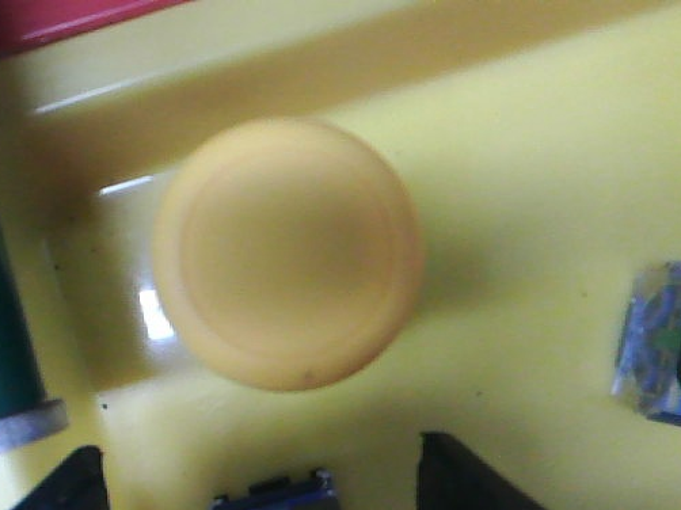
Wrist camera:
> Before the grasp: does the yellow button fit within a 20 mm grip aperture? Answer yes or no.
No
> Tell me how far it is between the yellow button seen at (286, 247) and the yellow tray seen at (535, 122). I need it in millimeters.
Just about 111 mm.
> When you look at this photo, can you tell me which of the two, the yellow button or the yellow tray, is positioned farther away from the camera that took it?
The yellow tray lies farther out.
